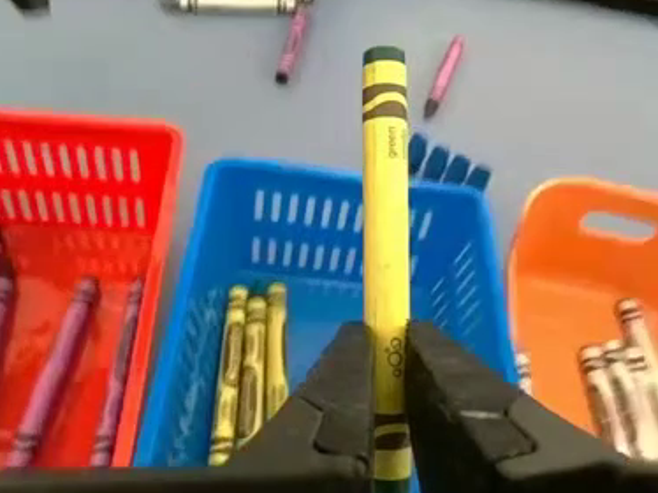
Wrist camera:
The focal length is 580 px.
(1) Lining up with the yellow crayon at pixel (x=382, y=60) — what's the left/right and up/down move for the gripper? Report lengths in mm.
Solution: left 1 / up 54
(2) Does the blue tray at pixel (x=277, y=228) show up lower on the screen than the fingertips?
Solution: no
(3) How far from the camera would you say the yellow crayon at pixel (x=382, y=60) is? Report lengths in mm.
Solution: 108
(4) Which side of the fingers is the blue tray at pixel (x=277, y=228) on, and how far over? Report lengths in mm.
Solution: left 35
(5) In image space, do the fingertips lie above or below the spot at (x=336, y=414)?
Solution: above
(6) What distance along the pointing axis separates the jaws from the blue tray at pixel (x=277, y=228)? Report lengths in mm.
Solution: 139
